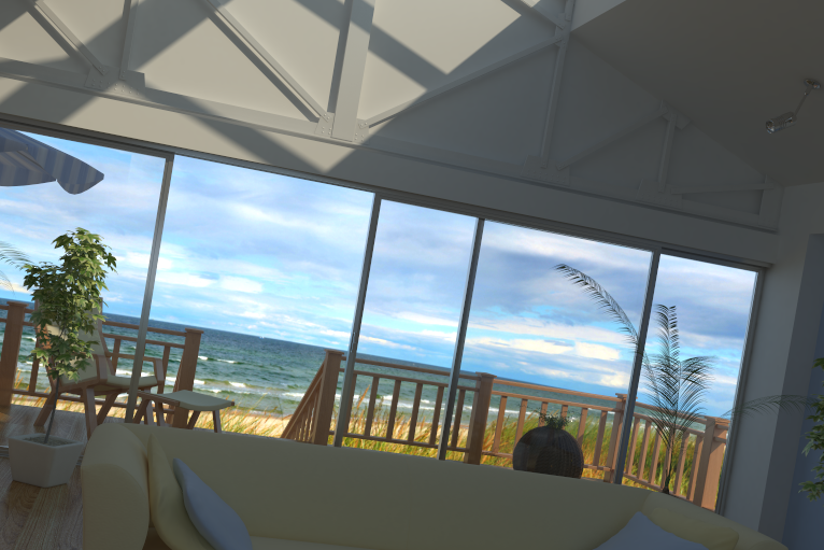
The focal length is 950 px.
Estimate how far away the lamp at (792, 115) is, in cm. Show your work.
Opposite edges: (817, 81), (769, 133)
Real span ≈ 40.0 cm
Span in the image = √((817 - 769)² + (133 - 81)²) = 71 px
Distance from the camera = focal length × real span / span in the image = 950 × 40.0 / 71 = 535.2 cm
